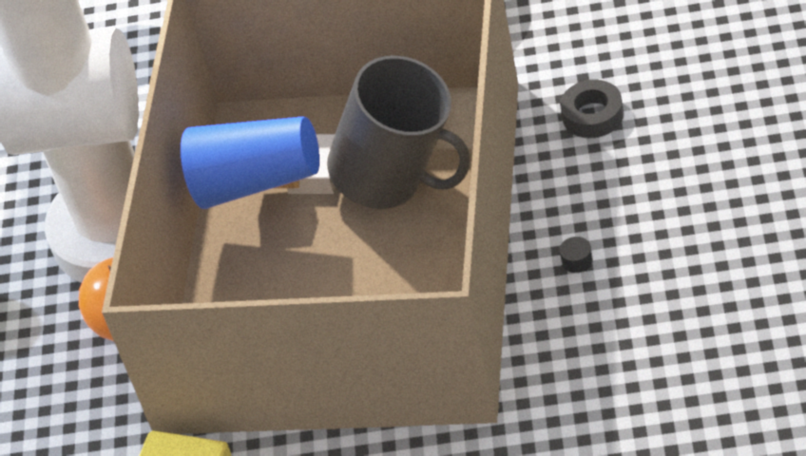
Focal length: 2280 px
Query: Determine whether the spot at pixel column 416, row 40 is located at a distance greater than 0.9 m from the camera.
Result: yep
Query: Estimate the distance from the camera to the cup @ column 247, row 158. No need to be exact.
Result: ~2.0 m
Query: Depth reading at the spot at pixel column 383, row 171? No need to be exact.
Result: ~2.0 m
Query: What's the straight distance from the mug @ column 383, row 152 over to the cap @ column 576, row 255? No need to be exact.
Result: ~0.2 m
Query: How far back from the lens is the cap @ column 576, row 255? No need to be exact.
Result: ~2.0 m
Query: Determine whether the spot at pixel column 119, row 313 or the spot at pixel column 328, row 117 is closer to the camera.
Result: the spot at pixel column 119, row 313
Query: Depth of the spot at pixel column 458, row 285 from the viewer? No need to be exact.
Result: ~2.0 m
